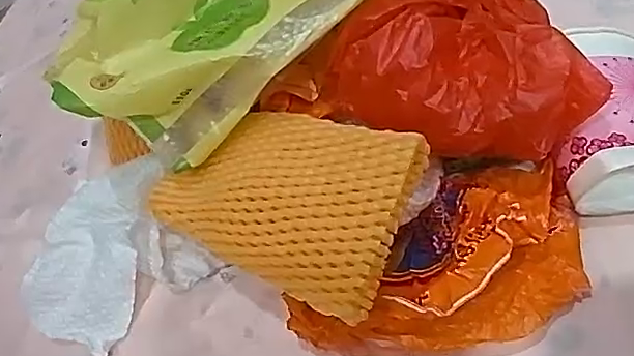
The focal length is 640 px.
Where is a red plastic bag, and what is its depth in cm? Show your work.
Position in the image: (459, 55)
Opposite edges: (361, 4), (522, 160)
Apparent span = sqrt((522 - 361)**2 + (160 - 4)**2) = 224 px
True span ~ 9.3 cm
Distance from the camera = focal length * true span / apparent span = 640 * 9.3 / 224 = 26.6 cm
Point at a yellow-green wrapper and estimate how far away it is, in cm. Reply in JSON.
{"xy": [212, 12], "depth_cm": 26.9}
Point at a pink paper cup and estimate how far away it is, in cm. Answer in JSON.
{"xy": [625, 139], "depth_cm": 26.9}
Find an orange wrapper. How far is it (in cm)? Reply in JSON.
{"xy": [459, 282], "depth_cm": 24.0}
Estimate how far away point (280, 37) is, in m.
0.25
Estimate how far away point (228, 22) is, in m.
0.26
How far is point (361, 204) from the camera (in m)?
0.22
